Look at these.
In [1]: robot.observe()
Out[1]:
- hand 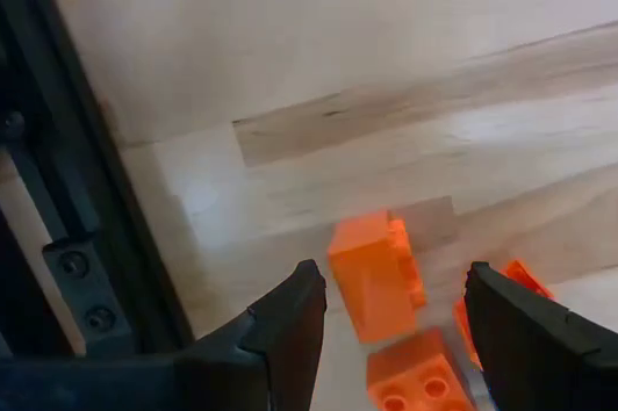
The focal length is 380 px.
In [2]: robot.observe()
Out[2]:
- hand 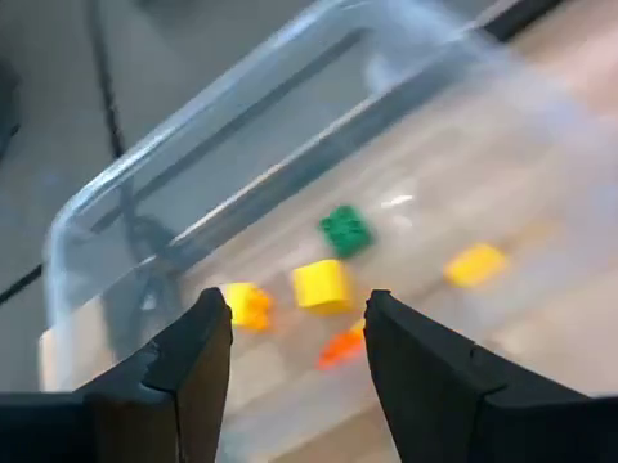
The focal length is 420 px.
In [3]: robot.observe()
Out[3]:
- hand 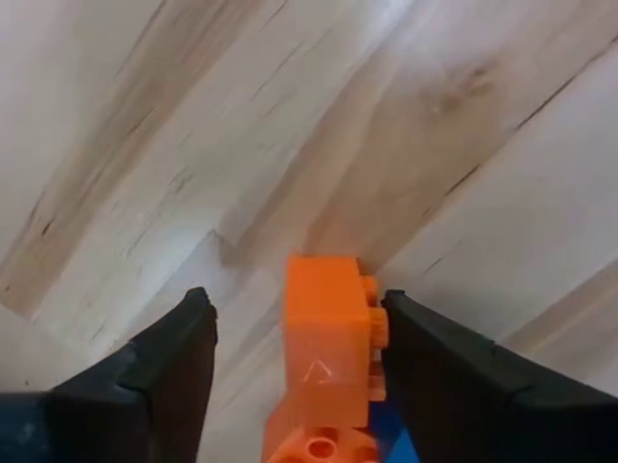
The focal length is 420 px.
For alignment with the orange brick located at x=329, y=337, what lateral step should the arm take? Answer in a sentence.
The left-right offset of the orange brick located at x=329, y=337 with respect to the end effector is 0.5 cm right.
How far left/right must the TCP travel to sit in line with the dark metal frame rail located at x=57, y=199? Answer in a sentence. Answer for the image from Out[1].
The TCP must translate sideways to align with the dark metal frame rail located at x=57, y=199, by 10.8 cm left.
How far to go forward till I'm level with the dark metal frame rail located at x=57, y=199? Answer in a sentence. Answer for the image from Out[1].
Moving straight along its axis, the tool tip reaches the level of the dark metal frame rail located at x=57, y=199 after 1.7 cm.
